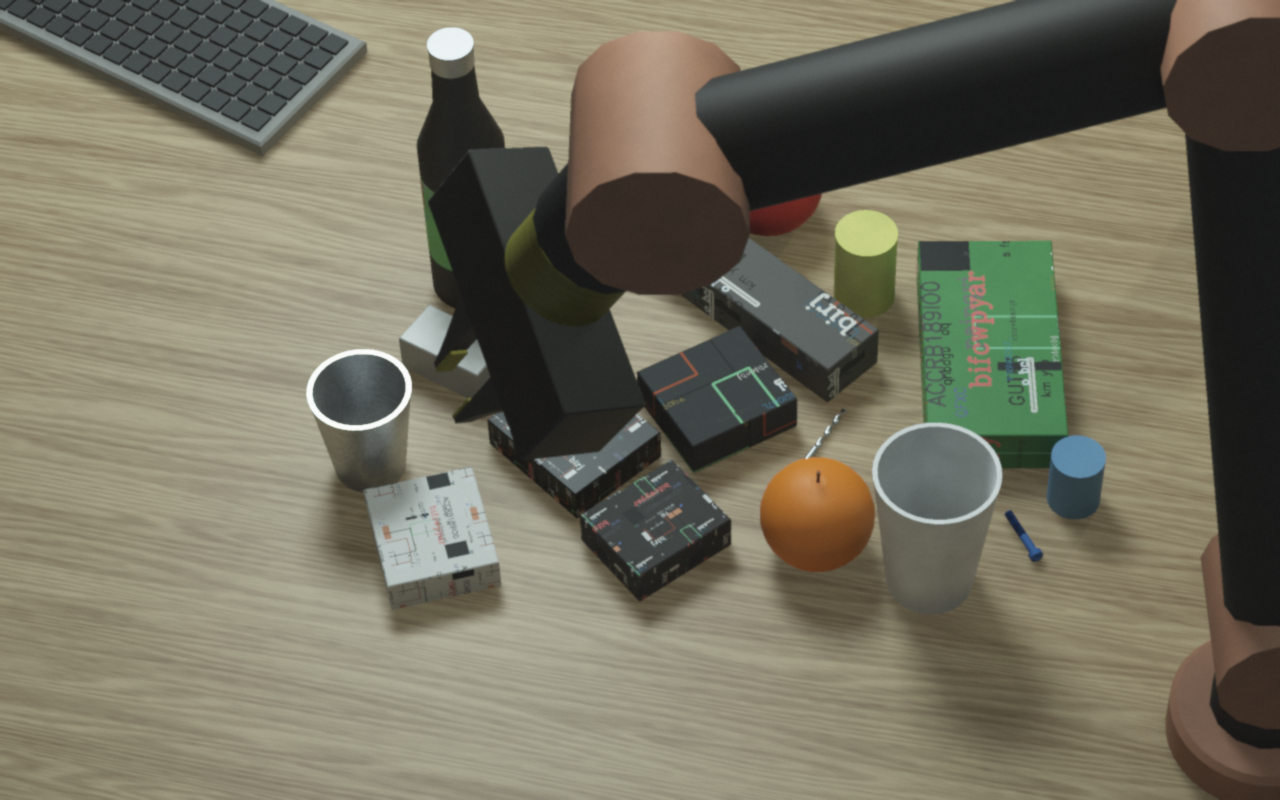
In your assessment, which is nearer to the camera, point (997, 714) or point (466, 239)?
point (466, 239)

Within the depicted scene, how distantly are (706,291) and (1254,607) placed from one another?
0.520 meters

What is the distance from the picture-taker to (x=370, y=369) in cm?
206.4

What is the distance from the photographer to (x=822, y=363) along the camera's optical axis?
2.096 metres

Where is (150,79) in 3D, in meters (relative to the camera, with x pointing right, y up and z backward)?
(-0.367, 0.240, -2.320)

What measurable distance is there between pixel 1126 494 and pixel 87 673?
0.693 m

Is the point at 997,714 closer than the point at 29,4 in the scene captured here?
Yes

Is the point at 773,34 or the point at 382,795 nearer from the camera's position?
the point at 382,795

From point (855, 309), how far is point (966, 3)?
1.091 feet

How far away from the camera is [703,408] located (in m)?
2.081

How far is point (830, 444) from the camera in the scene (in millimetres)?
2097

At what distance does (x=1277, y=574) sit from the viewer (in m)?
1.752

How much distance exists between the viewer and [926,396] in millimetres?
2075

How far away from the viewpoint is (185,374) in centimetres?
215.3

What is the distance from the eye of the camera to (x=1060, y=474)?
6.631 ft

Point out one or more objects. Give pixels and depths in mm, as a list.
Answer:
- cup (363, 416): 2093 mm

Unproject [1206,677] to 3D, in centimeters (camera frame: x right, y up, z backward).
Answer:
(35.2, -17.3, -192.4)

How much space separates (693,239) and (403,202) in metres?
0.794
